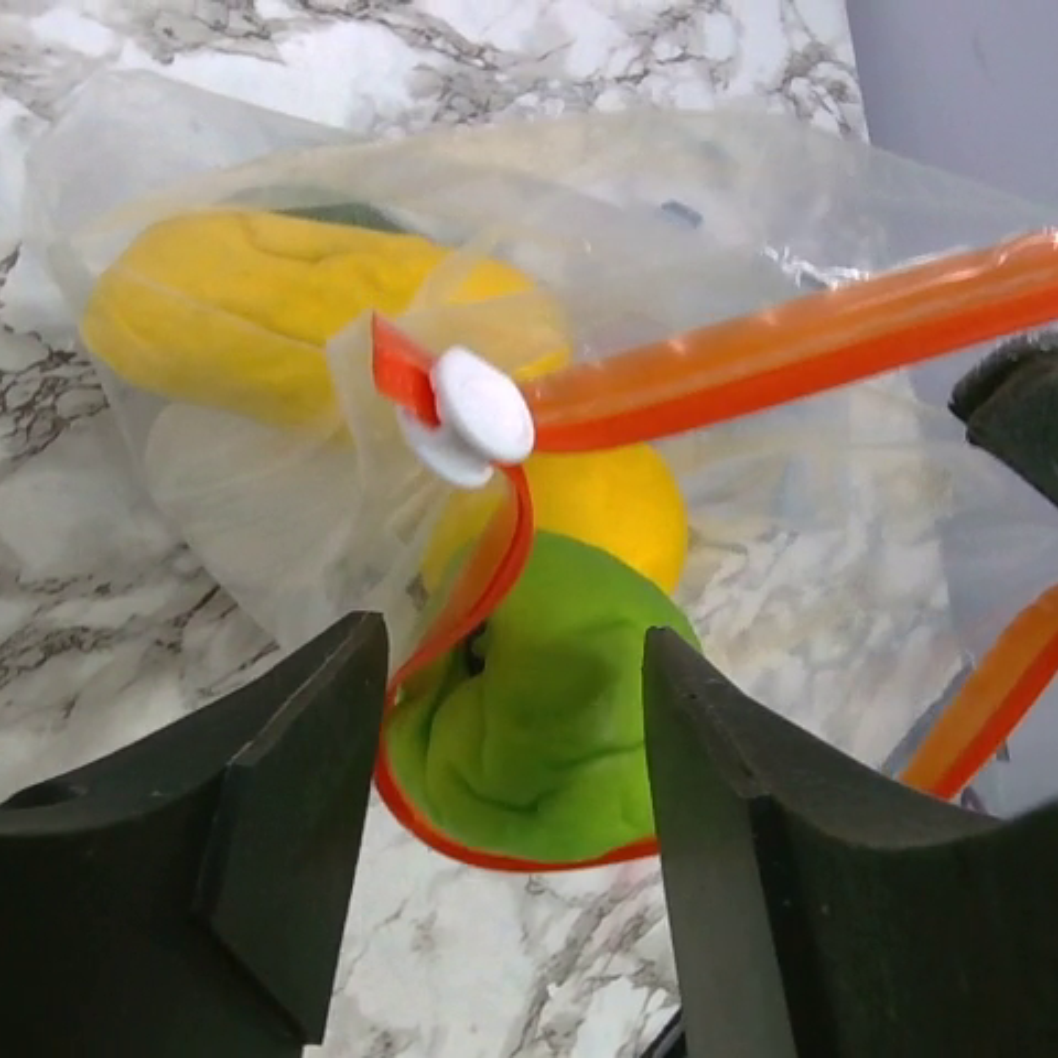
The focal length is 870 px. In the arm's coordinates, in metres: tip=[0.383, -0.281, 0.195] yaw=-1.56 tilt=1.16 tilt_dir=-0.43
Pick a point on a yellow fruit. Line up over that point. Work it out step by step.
Yellow fruit: at (217, 314)
Spot straight below the gripper: (451, 646)
Offset right in the picture ~ -0.024 m
Offset up in the picture ~ 0.072 m
Picture right, in the arm's axes = (cos(yaw), sin(yaw)) = (cos(-1.56), sin(-1.56)) = (0.011, -1.000)
Picture up, in the arm's axes = (-sin(yaw), cos(yaw)) = (1.000, 0.011)
Move = offset right * picture right + offset up * picture up = -0.024 * (0.011, -1.000) + 0.072 * (1.000, 0.011) = (0.072, 0.025) m
New position = tip + move = (0.383, -0.281) + (0.072, 0.025) = (0.455, -0.256) m
Distance to move = sqrt(0.072**2 + 0.025**2) = 0.076 m
Lined up before moving (within 0.02 m)? 0.076 >= 0.02, so no
